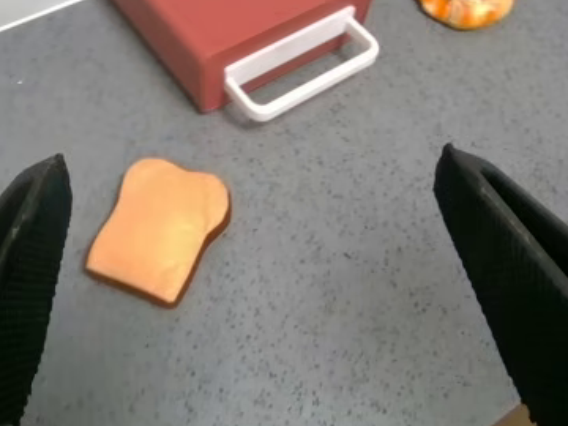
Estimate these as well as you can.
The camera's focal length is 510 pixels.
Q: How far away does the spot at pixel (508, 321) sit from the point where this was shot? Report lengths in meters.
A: approx. 0.099 m
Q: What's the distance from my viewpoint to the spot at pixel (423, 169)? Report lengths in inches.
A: approx. 19.1 in
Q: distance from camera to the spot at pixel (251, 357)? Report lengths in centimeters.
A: approx. 39.0 cm
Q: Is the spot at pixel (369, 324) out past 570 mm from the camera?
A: no
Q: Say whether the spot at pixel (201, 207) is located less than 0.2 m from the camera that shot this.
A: no
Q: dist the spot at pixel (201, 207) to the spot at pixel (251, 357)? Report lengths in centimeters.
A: approx. 12.3 cm
